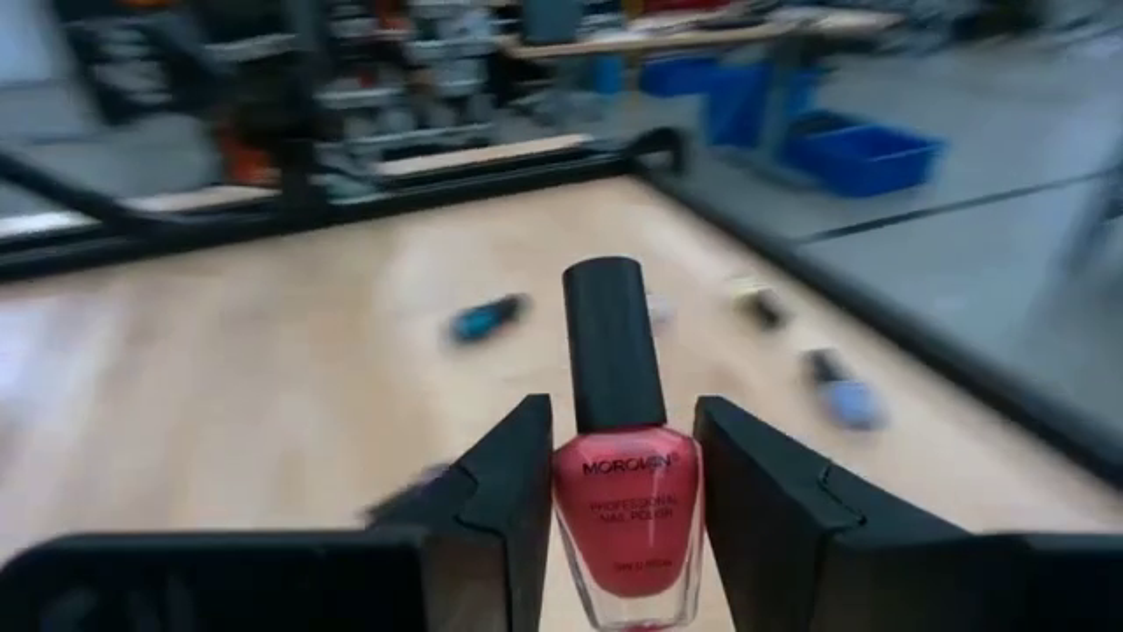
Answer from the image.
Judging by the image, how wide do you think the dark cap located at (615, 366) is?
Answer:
14 millimetres
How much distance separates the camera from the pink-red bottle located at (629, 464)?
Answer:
87 millimetres
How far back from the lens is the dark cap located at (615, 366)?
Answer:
97 millimetres
